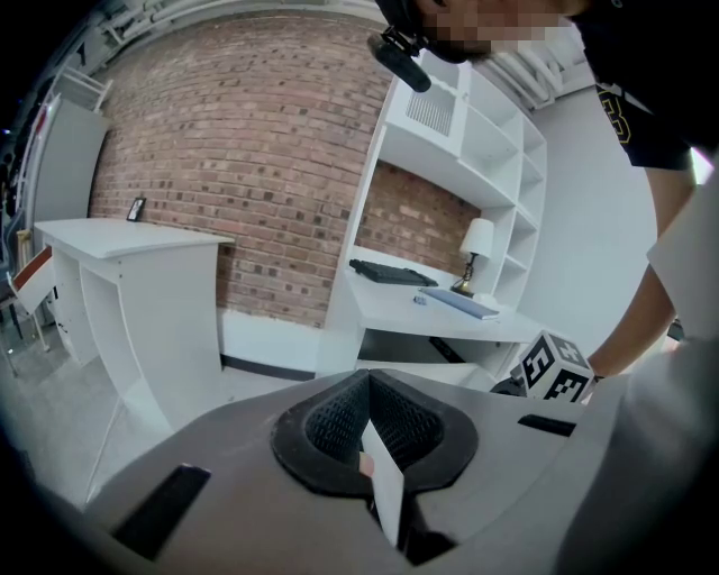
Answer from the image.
Input: Can you estimate how far the point at 207,262 is from the point at 263,390?
A. 71.0 cm
B. 47.1 cm
Output: A. 71.0 cm
Input: how far away is the point at 489,271 from the point at 228,365
A. 42.8 cm
B. 80.9 cm
C. 152.9 cm
Output: C. 152.9 cm
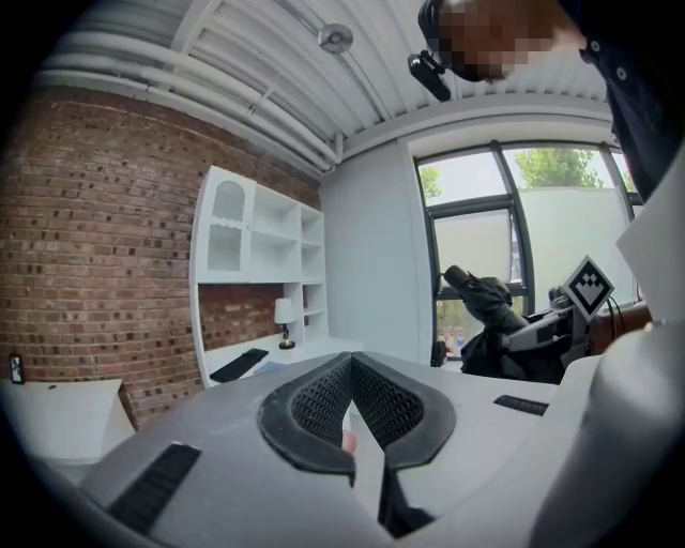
Input: Can you estimate how far the point at 442,375 is from the point at 404,196?
A. 78.5 cm
B. 159.6 cm
C. 111.9 cm
Output: B. 159.6 cm
Input: how far away is the point at 470,157 from the point at 306,138
A. 530.2 cm
B. 172.8 cm
C. 302.7 cm
D. 928.6 cm
Output: B. 172.8 cm
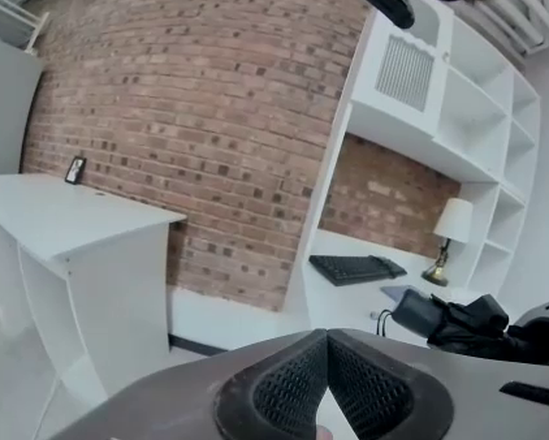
Input: Can you estimate how far the point at 284,365 is from the point at 388,175?
A. 94.3 cm
B. 342.1 cm
C. 179.6 cm
Output: A. 94.3 cm
Input: how far away is the point at 297,270 from the point at 371,103
A. 32.2 cm
B. 100.8 cm
C. 178.4 cm
D. 57.0 cm
Output: D. 57.0 cm
